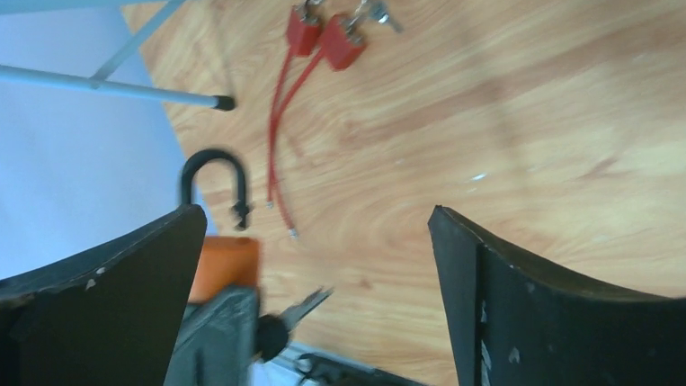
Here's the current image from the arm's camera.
### narrower than 1.3 cm, the red padlock seen at [343, 43]?
No

### Calculate the distance from the silver key seen at [380, 16] to the red padlock seen at [343, 43].
3.4 cm

